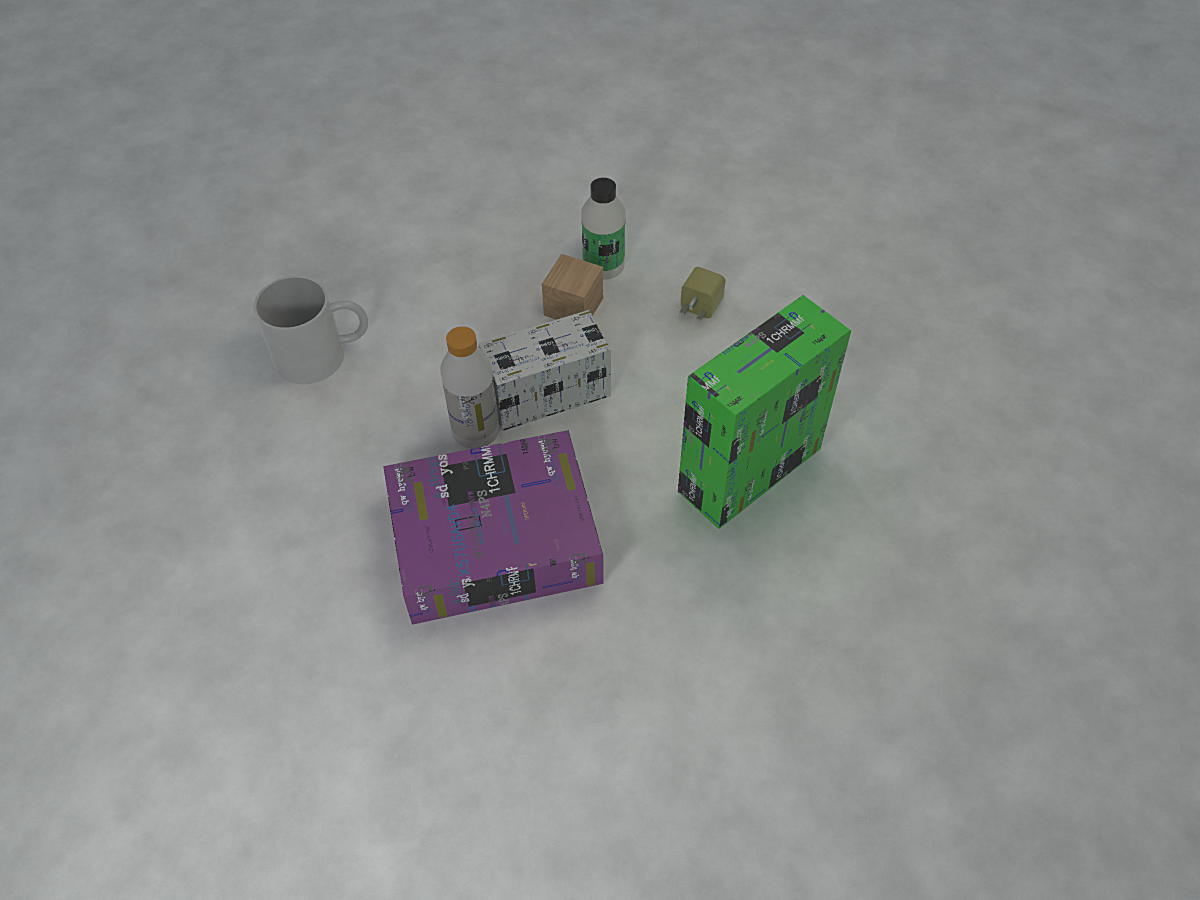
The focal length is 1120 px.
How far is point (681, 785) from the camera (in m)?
1.013
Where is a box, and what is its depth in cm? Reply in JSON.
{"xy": [492, 527], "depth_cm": 110.4}
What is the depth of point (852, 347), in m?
1.316
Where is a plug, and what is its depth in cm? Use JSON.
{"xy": [702, 293], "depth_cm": 131.3}
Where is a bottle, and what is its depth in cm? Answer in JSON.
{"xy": [469, 390], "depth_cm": 115.2}
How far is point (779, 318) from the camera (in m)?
1.081
